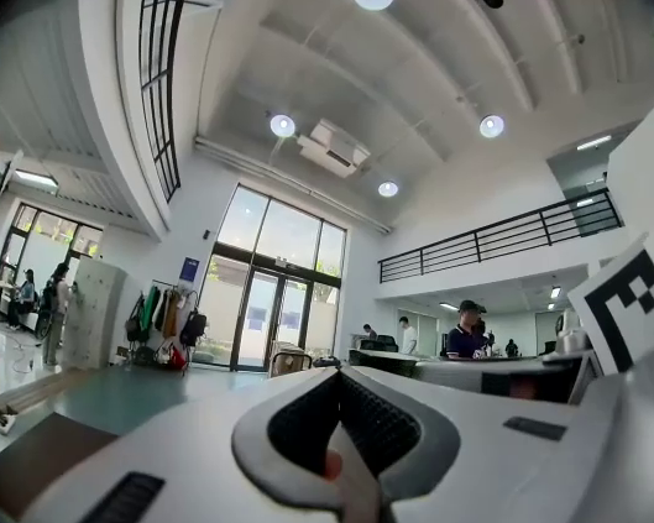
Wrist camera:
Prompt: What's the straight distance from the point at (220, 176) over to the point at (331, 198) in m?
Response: My estimate is 2.98 meters.

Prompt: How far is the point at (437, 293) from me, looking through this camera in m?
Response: That's 4.41 meters.

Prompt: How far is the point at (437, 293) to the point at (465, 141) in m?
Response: Around 4.38 meters.

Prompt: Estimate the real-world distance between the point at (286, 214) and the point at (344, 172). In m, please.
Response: Roughly 1.97 meters.

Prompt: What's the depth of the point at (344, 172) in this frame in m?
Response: Close to 4.76 meters.

